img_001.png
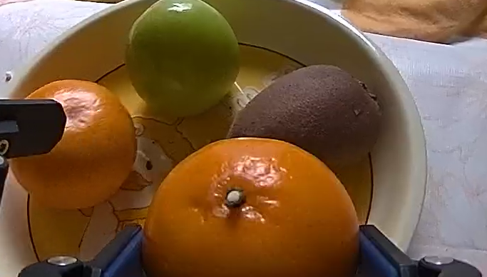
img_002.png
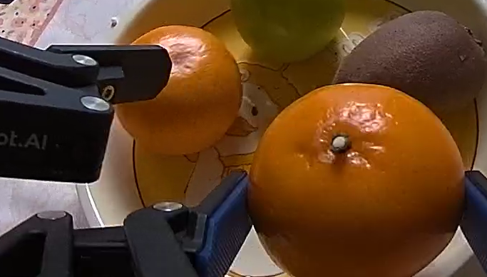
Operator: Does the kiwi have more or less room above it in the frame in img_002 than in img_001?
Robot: Less
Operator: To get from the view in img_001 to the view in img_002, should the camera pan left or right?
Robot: Left
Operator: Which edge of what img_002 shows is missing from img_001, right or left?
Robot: Left
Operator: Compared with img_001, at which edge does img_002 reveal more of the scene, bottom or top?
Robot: Bottom
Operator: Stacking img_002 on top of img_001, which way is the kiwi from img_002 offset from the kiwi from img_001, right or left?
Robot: Right
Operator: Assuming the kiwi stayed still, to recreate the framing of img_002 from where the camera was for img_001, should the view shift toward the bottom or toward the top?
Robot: Toward the bottom
